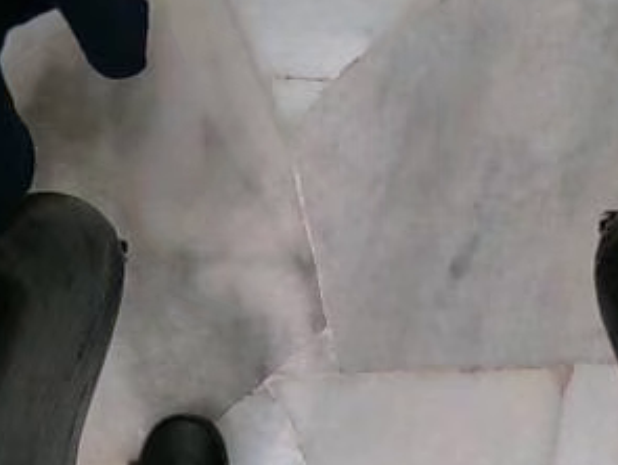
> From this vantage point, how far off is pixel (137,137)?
65.6 centimetres
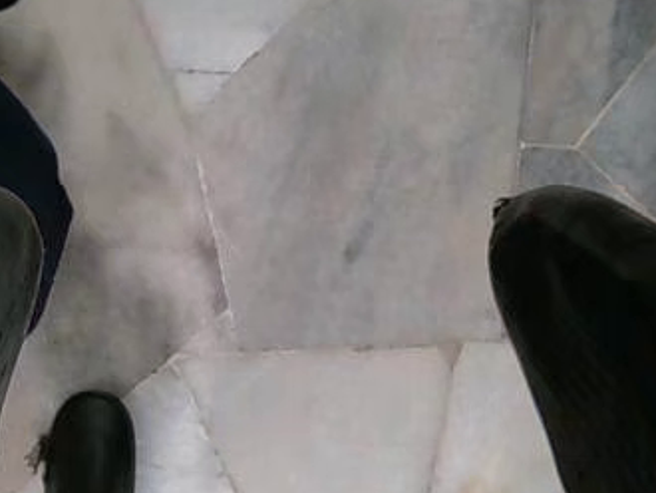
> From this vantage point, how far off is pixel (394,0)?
68.9 centimetres
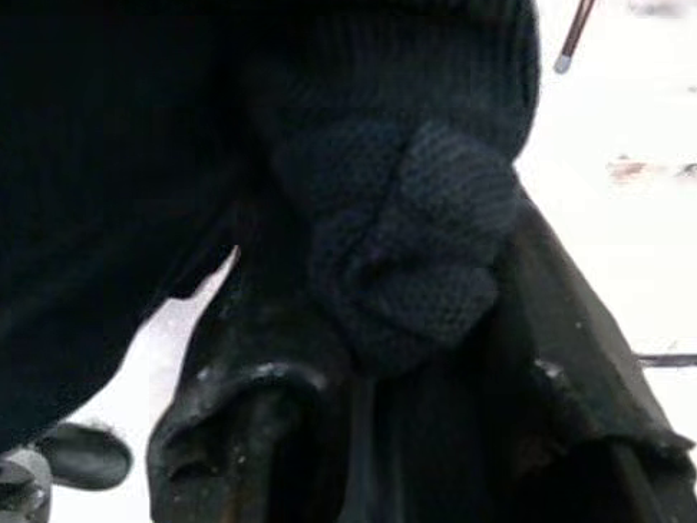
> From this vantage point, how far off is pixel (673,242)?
90.8 centimetres
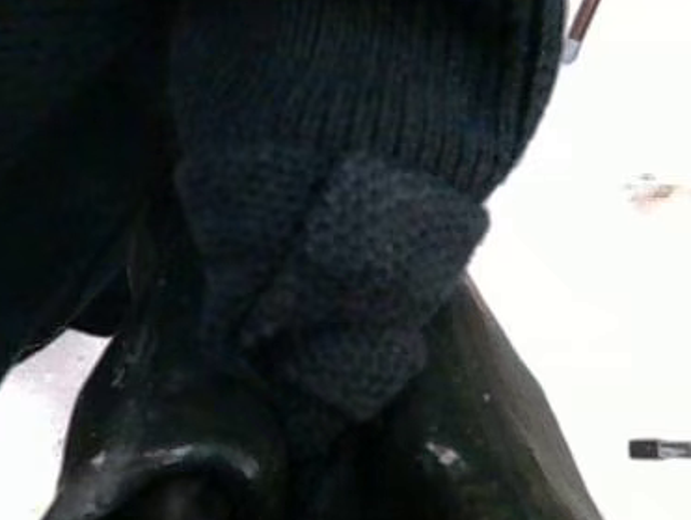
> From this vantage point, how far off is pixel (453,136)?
5.7 centimetres
